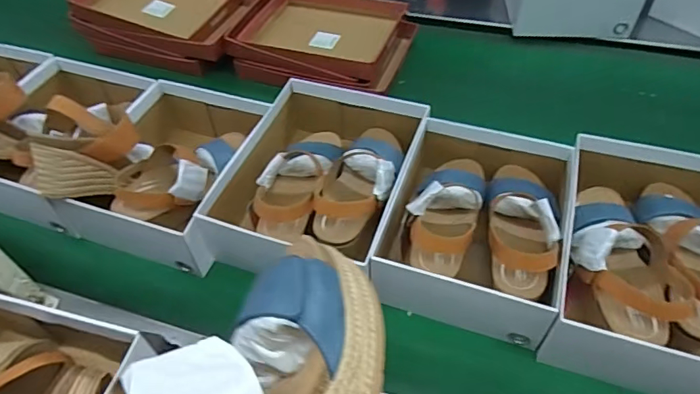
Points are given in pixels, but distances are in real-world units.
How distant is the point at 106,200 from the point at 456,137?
50.7 cm

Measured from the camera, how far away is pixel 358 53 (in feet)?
3.039

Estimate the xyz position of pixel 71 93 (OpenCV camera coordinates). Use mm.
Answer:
(-505, -188, 873)

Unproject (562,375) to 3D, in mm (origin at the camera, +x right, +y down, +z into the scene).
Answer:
(250, 210, 568)

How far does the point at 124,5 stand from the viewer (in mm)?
1007

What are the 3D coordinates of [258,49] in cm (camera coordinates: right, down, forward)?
(-17.6, -28.3, 92.2)

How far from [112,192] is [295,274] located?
0.482m

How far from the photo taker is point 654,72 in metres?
0.891

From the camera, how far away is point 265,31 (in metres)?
0.956

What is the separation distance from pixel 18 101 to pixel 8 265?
27.8 centimetres

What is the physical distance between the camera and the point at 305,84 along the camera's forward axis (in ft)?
2.624

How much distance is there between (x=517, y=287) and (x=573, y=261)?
3.91 inches

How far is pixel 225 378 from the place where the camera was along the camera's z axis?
209 millimetres

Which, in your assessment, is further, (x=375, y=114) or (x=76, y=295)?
(x=375, y=114)

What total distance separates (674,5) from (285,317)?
1.155 m

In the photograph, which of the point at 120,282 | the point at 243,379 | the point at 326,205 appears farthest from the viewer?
the point at 120,282

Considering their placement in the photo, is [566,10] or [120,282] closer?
[120,282]

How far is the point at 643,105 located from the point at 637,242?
1.283ft

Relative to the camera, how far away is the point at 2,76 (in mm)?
709

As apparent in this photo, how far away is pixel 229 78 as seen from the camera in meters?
0.955

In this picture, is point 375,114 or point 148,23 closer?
point 375,114

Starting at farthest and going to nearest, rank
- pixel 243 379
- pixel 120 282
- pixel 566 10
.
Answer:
pixel 566 10, pixel 120 282, pixel 243 379

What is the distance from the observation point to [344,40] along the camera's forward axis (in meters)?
0.952
